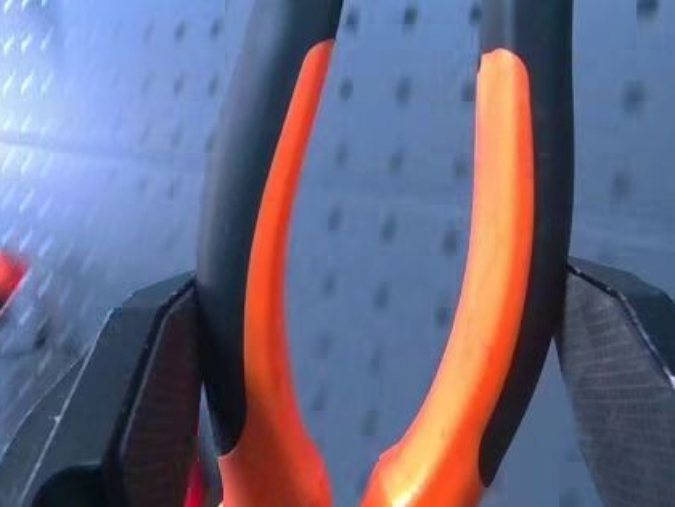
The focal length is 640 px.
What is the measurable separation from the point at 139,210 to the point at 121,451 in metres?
0.23

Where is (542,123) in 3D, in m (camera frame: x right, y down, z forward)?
(0.028, -0.018, 0.088)

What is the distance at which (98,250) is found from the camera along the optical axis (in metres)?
0.31

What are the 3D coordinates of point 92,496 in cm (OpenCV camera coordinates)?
(-2.4, 2.4, 6.3)

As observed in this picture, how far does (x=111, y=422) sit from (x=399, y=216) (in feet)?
0.49

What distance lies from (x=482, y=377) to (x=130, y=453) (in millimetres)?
45

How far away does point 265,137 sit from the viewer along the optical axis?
86 millimetres

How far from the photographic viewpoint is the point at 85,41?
0.30 metres

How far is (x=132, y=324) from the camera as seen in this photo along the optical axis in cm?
8.0

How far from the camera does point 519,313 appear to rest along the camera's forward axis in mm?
86

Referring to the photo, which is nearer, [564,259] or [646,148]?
[564,259]

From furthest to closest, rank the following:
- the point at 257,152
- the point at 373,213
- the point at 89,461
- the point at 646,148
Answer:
the point at 373,213, the point at 646,148, the point at 257,152, the point at 89,461

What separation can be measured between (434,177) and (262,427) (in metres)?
0.13

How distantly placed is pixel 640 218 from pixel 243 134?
0.12 m

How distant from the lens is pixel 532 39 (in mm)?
89

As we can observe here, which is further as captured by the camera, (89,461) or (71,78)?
(71,78)

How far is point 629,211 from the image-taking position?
16.6cm

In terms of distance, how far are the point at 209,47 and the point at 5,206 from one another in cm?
19.3

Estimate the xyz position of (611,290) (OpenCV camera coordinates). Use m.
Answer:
(0.036, 0.005, 0.083)

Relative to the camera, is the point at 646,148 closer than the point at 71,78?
Yes

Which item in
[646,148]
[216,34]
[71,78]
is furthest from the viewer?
[71,78]

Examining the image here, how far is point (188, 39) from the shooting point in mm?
254

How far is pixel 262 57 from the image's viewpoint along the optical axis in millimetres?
87
